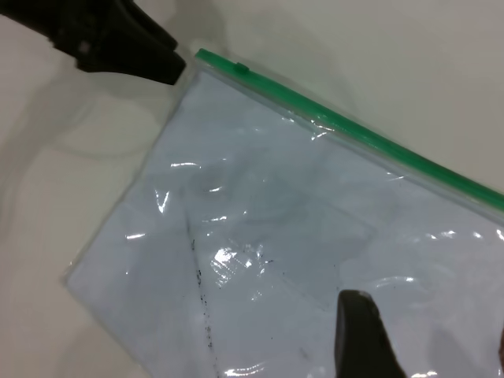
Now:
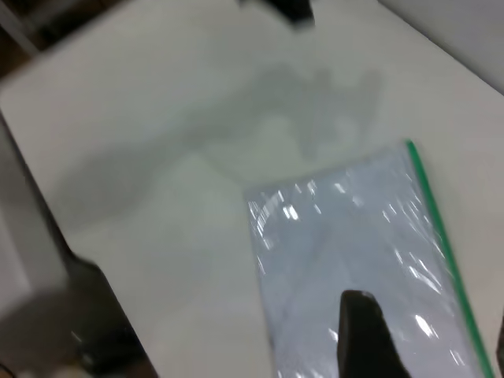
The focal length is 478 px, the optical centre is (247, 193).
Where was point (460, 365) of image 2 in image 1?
out of view
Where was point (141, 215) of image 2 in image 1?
out of view
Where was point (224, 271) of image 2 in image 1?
[114, 354]
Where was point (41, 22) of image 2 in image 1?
out of view
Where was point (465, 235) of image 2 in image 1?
[481, 152]
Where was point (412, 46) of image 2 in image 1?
out of view
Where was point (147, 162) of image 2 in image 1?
out of view
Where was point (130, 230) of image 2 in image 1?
out of view
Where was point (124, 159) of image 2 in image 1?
out of view
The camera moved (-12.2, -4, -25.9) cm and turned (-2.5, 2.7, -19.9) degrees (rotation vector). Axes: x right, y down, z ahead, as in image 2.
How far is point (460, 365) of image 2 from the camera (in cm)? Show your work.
In image 1: out of view, so can't triangulate
Estimated depth ≈ 52.4 cm
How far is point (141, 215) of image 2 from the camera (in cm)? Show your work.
In image 1: out of view, so can't triangulate
Estimated depth ≈ 68.5 cm
